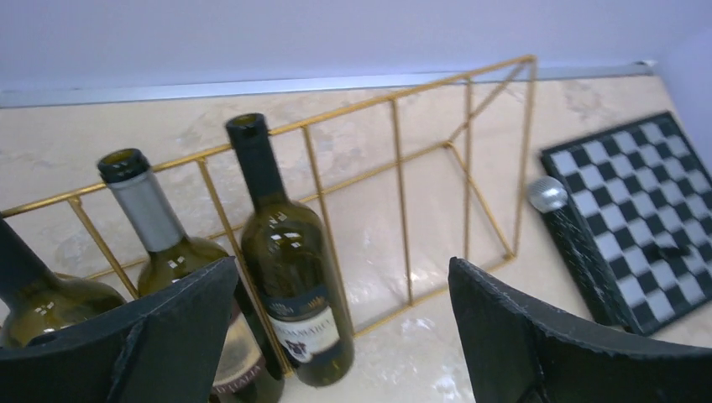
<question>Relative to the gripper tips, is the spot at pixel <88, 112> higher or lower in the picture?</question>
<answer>higher</answer>
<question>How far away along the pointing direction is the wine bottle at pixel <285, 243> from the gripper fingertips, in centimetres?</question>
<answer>8.8</answer>
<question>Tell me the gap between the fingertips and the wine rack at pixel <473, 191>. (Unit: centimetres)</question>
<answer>44.2</answer>
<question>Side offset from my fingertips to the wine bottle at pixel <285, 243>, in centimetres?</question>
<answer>5.2 left</answer>
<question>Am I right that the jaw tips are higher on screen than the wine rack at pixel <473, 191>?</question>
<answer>no</answer>
